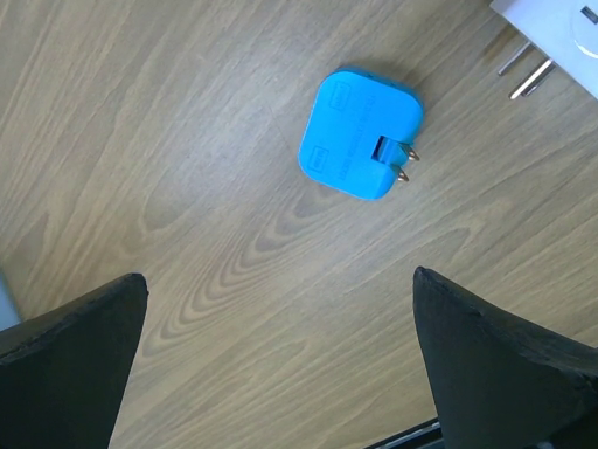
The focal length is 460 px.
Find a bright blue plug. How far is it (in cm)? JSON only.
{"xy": [356, 132], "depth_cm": 24.8}
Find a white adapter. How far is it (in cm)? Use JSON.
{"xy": [590, 13], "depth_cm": 16.1}
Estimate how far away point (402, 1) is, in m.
0.23
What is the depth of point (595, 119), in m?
0.23
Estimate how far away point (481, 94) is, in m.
0.24
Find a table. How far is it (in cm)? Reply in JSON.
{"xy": [153, 112], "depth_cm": 29.3}
